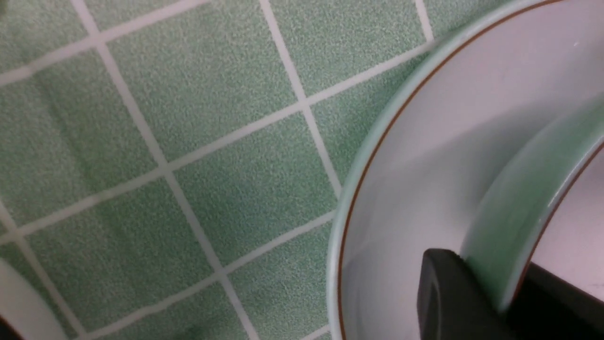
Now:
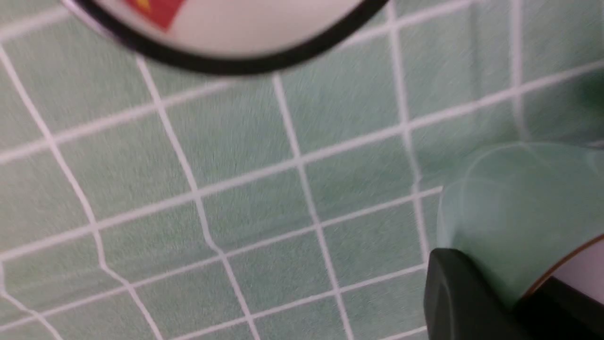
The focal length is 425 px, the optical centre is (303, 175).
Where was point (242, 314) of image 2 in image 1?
out of view
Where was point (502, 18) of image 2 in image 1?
out of view
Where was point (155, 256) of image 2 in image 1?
out of view
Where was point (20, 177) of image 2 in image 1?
out of view
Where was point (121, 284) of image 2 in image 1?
out of view
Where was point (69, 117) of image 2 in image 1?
out of view
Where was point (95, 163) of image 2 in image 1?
out of view
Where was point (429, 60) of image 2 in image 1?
out of view
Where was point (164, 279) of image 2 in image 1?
out of view
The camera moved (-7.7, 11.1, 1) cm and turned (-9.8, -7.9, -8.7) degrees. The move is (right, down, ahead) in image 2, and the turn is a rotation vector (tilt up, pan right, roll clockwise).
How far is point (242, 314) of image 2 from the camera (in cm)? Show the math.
Same point in image 1: out of view, so can't triangulate
Estimated depth ~ 21.3 cm
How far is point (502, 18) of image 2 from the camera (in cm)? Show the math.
Same point in image 1: out of view, so can't triangulate
Estimated depth ~ 15.6 cm
